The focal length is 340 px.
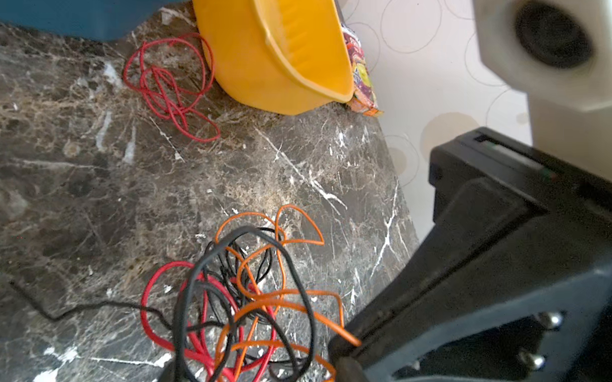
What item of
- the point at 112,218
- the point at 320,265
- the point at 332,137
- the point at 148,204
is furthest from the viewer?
the point at 332,137

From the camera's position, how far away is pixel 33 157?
13.8 centimetres

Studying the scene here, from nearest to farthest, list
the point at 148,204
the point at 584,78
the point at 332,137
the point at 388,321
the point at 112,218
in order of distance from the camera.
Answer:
the point at 584,78, the point at 388,321, the point at 112,218, the point at 148,204, the point at 332,137

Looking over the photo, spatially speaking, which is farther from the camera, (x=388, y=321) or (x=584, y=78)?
(x=388, y=321)

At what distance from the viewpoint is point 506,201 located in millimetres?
121

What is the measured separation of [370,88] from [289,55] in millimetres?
196

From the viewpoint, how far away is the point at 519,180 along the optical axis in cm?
12.9

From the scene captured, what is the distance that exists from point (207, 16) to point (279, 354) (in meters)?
0.24

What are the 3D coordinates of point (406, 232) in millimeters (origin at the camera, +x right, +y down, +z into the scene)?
(168, 67, 616)

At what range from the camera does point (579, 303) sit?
10.7 centimetres

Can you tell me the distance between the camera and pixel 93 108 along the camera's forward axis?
0.554 ft

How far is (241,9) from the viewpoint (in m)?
0.22

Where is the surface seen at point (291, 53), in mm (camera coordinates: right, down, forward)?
(-19, -142, 375)

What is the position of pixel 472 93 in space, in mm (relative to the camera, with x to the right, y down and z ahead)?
(288, -163, 644)

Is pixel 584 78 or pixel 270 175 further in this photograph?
pixel 270 175

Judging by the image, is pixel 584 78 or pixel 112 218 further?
pixel 112 218

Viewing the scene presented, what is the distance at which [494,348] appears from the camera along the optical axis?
134 mm

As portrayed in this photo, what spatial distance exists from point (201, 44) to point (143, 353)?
0.21 m

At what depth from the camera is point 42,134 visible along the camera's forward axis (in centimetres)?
14.4

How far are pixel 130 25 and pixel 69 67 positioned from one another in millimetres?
38

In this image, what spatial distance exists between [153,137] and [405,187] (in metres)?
0.61

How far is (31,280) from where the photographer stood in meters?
0.13

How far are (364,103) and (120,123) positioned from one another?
1.252ft
